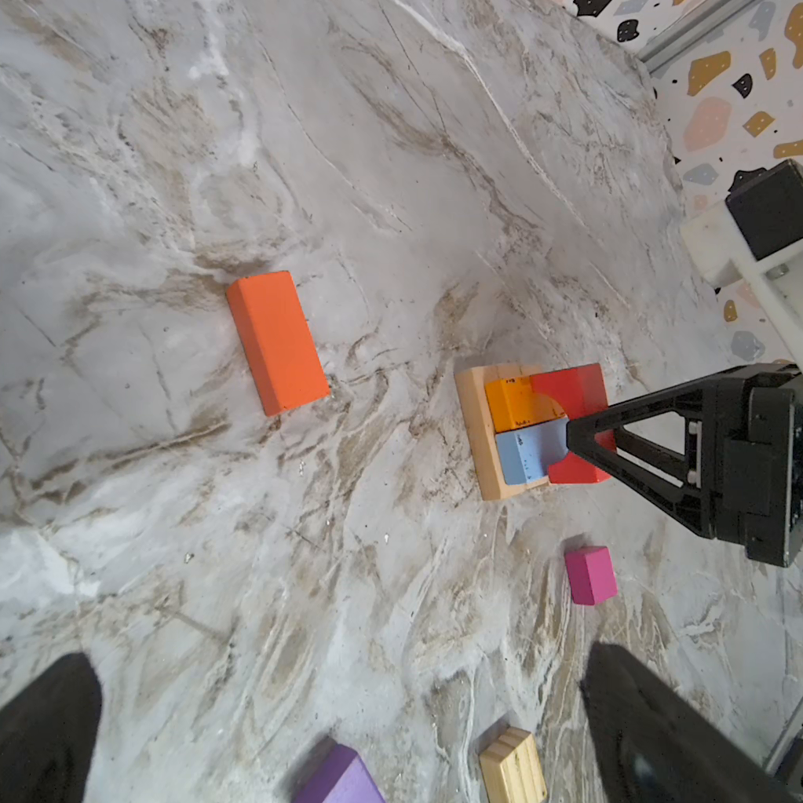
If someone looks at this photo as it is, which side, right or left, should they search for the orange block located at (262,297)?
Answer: left
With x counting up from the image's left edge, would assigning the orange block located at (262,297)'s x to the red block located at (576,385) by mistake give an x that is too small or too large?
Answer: too small
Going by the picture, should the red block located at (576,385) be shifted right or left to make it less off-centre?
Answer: left
